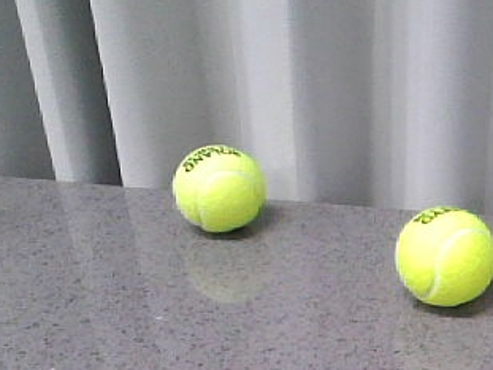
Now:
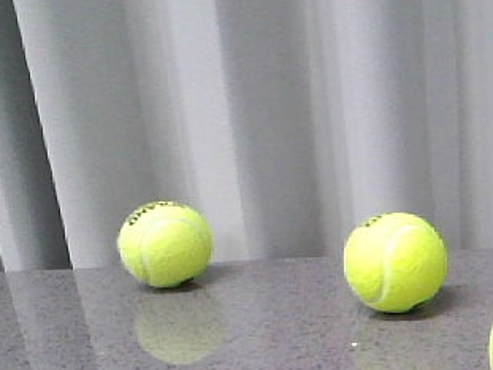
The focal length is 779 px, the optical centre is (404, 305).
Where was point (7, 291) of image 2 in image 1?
[61, 211]
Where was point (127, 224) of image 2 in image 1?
[183, 170]
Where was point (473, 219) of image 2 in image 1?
out of view
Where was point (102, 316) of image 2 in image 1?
[156, 265]
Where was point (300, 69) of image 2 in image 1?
[367, 9]
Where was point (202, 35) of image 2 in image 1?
out of view
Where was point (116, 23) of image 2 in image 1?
out of view
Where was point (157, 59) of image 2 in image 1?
out of view
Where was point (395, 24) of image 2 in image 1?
out of view
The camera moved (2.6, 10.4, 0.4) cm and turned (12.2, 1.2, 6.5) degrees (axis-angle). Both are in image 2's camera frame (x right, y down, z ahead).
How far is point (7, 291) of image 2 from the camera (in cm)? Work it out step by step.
Match in image 1: (61, 211)
Lens distortion: small
With the camera's turn undone = (61, 211) rotated by (-12.2, -1.2, -6.5) degrees = (41, 418)
Parallax in y = 418 - 291 = 127 px
Pixels from centre = 418 - 305 = 113 px
Depth = (focal length * move down - pixels from centre * move ahead) / parallax = (779 * 10.4 - 113 * 0.4) / 127 = (8101.6 - 45.2) / 127 = 8056.4 / 127 = 63.4 cm
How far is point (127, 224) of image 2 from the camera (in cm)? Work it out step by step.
Match in image 1: (183, 170)
Lens distortion: small
With the camera's turn undone = (183, 170) rotated by (-12.2, -1.2, -6.5) degrees = (163, 363)
Parallax in y = 363 - 224 = 139 px
Pixels from centre = 363 - 305 = 58 px
Depth = (focal length * move down - pixels from centre * move ahead) / parallax = (779 * 10.4 - 58 * 0.4) / 139 = (8101.6 - 23.2) / 139 = 8078.4 / 139 = 58.1 cm
